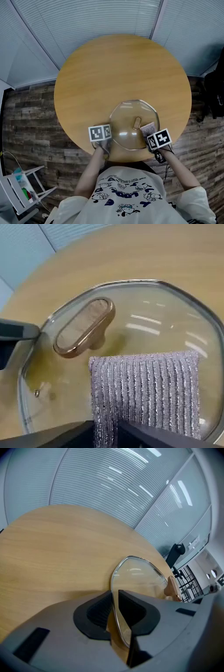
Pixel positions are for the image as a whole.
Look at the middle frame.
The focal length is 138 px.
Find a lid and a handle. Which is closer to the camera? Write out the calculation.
Lid: pixel (82, 364), depth ≈ 19.9 cm
Handle: pixel (84, 326), depth ≈ 12.8 cm
Comparison: 12.8 < 19.9
Answer: handle
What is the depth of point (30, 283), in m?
0.453
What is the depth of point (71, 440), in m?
0.074
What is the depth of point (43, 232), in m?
0.727
